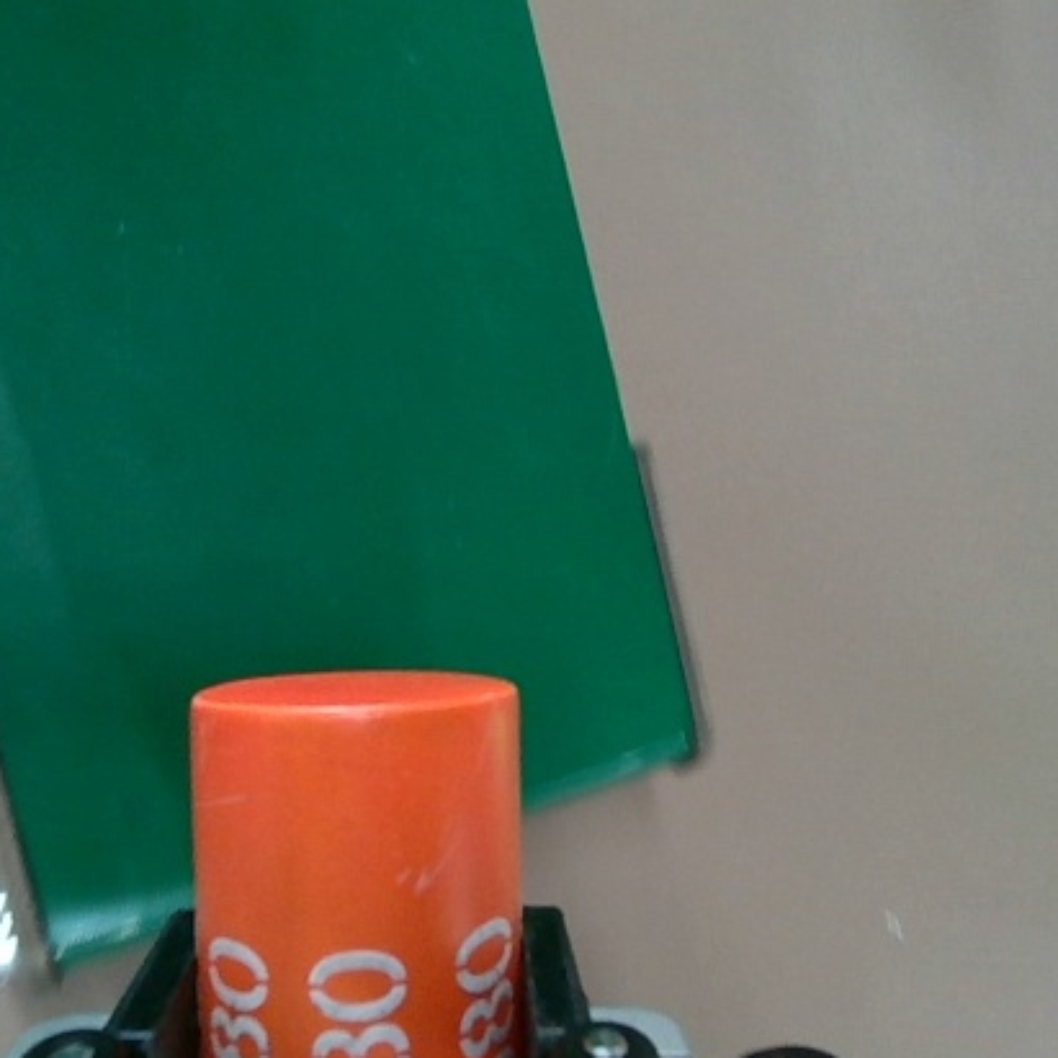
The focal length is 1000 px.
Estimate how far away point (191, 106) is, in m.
0.207
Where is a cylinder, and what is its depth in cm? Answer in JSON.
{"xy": [356, 794], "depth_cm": 11.8}
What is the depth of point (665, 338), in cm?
32.3
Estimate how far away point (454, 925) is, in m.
0.122
